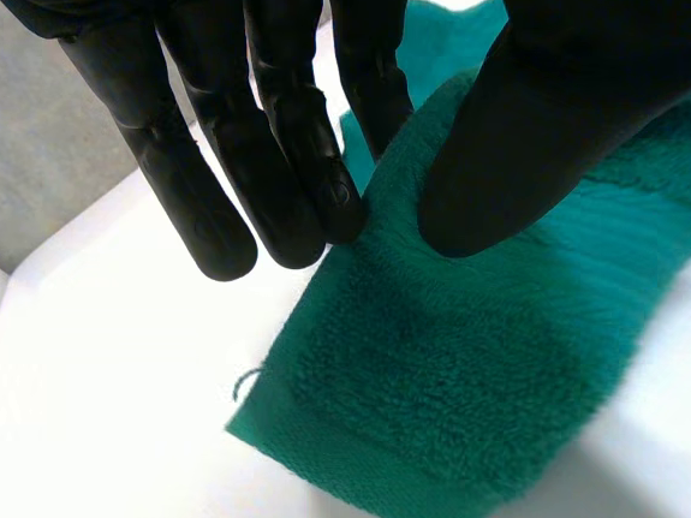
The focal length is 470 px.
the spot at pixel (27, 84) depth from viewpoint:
575 mm
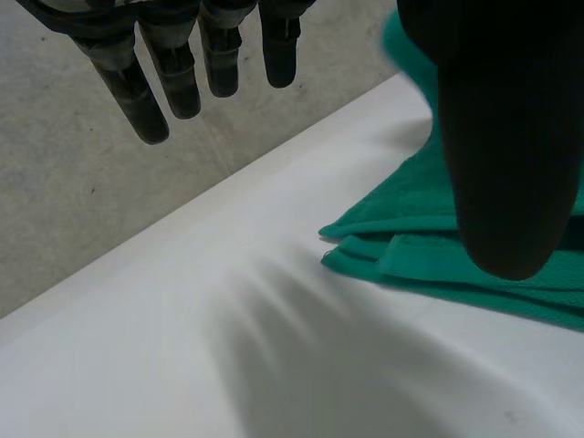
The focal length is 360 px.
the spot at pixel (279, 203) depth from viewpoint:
474 mm
